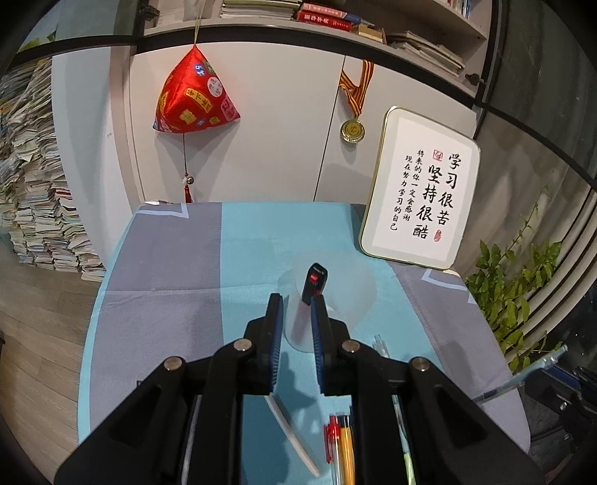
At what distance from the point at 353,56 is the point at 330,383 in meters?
0.619

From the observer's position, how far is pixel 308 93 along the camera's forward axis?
455 mm

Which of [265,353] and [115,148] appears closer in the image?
[265,353]

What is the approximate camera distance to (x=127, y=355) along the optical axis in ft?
0.562

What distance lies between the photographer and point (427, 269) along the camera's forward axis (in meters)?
0.345

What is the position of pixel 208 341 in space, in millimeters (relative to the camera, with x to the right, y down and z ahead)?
(-96, 103, 212)

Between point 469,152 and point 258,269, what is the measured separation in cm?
39.2

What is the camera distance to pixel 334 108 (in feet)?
1.607

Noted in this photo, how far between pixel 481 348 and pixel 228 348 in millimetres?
364

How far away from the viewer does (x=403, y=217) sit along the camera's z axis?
327 millimetres

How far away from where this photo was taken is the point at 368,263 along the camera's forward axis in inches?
13.31

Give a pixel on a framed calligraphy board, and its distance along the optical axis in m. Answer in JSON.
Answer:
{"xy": [422, 205], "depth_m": 0.319}

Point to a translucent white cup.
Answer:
(328,299)

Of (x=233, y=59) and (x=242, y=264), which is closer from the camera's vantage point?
(x=242, y=264)

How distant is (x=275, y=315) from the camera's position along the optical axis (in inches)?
3.80

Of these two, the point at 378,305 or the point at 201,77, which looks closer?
the point at 378,305

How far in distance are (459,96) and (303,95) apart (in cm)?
52.8

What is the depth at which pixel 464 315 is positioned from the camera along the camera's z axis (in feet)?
0.926

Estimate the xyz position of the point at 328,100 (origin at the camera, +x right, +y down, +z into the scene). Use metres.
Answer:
(0.069, -0.346, 0.473)
